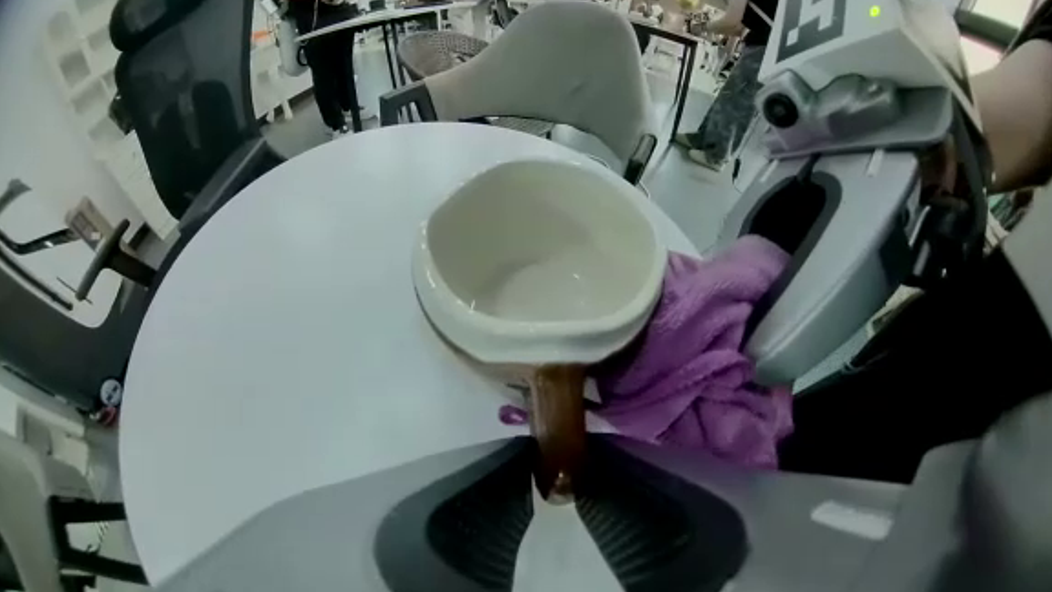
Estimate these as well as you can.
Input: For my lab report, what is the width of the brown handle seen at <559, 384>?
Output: ~1.9 centimetres
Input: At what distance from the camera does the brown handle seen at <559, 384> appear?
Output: ~9.5 centimetres
